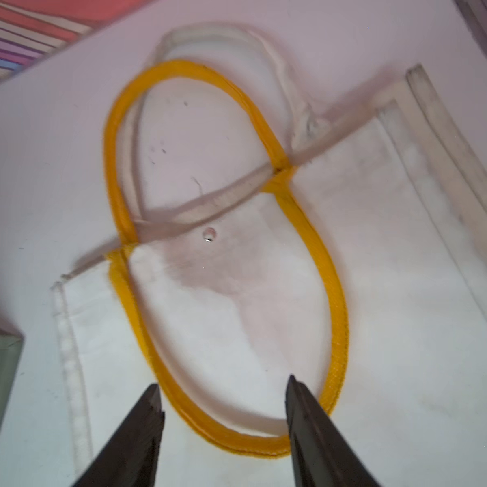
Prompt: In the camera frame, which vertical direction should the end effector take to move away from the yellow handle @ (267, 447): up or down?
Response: Up.

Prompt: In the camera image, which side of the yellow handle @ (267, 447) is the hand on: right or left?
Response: Left.

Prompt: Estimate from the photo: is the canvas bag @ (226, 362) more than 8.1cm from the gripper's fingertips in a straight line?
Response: Yes.

